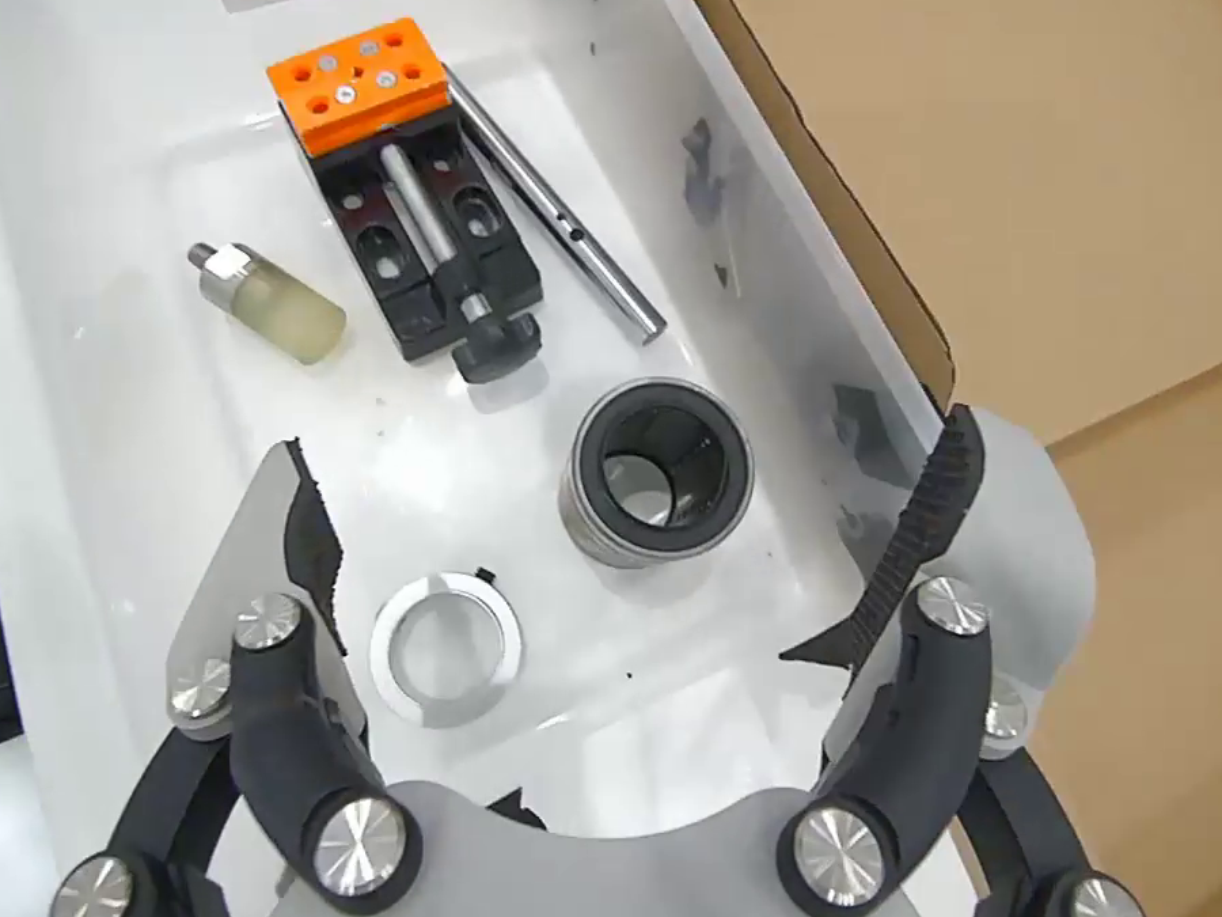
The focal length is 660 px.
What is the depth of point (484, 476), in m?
0.245
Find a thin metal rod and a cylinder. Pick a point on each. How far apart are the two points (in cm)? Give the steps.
Thin metal rod: pixel (528, 184), depth ≈ 27.0 cm
Cylinder: pixel (660, 468), depth ≈ 24.3 cm
Gap across the image ≈ 12.6 cm
Depth gap = 27.0 - 24.3 = 2.7 cm
Distance = √(gap across the image² + depth gap²) = √(12.6² + 2.7²) = 12.9 cm
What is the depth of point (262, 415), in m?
0.242
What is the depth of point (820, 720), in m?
0.234
